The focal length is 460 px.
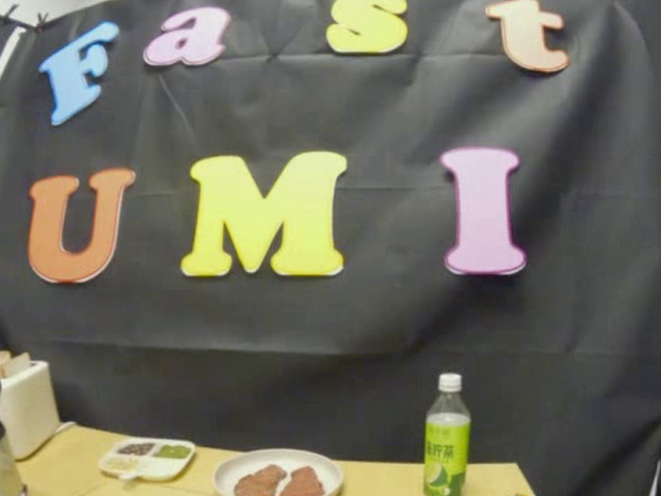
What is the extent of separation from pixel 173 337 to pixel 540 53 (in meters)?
1.186

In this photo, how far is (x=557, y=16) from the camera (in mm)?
993

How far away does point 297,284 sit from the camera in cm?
95.4

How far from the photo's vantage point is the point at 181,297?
0.952m

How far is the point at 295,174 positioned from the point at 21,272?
0.738m

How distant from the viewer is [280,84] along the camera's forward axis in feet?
3.369

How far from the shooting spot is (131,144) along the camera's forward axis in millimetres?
1011

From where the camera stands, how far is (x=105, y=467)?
2.027 ft

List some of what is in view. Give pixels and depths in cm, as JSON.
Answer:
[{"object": "green bottle", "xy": [447, 460], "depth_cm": 54.2}, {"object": "plate", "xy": [276, 479], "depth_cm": 61.3}]

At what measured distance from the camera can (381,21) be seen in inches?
40.91

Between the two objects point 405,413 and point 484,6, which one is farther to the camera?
point 484,6

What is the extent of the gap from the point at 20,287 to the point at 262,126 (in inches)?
29.18

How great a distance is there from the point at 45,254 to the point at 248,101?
0.639 metres

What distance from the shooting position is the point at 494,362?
2.878 ft

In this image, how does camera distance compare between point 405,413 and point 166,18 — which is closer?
point 405,413

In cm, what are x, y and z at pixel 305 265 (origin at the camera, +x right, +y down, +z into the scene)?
(-5.3, 4.1, 96.1)

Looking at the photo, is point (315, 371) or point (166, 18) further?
point (166, 18)

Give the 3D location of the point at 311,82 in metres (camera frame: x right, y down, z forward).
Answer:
(-0.056, -0.457, 1.025)
